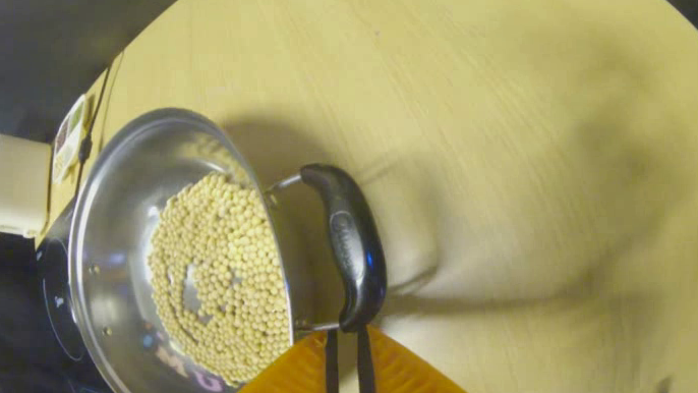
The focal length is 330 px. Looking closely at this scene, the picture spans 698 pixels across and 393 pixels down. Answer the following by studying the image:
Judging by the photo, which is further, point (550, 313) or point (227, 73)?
point (227, 73)

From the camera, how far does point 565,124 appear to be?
0.16 meters

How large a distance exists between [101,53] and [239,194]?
0.50 metres

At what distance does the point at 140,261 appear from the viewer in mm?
265

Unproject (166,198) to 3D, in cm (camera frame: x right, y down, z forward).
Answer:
(-16.2, 0.1, 26.0)

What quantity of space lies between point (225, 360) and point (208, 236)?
115 millimetres

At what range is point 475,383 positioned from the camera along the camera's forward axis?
15.3 cm

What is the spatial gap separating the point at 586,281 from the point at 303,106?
0.753 ft

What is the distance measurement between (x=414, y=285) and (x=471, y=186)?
2.83 inches

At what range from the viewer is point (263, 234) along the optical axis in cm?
21.9

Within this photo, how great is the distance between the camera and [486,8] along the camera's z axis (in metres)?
0.19

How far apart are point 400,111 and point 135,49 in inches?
19.18

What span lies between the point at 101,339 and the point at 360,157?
0.989 ft

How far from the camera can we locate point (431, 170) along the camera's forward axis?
189 mm

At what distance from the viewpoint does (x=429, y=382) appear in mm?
91

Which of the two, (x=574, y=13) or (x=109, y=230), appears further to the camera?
(x=109, y=230)

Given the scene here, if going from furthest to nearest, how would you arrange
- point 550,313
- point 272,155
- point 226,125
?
point 226,125, point 272,155, point 550,313

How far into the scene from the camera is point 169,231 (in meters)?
0.26

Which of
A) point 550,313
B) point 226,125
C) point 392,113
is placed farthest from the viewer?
point 226,125

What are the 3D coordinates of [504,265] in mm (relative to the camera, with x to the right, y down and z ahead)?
(85, 42, 162)

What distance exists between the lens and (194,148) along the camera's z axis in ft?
0.75

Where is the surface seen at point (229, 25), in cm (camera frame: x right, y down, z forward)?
(-13.1, -21.6, 30.3)

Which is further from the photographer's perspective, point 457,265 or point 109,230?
point 109,230
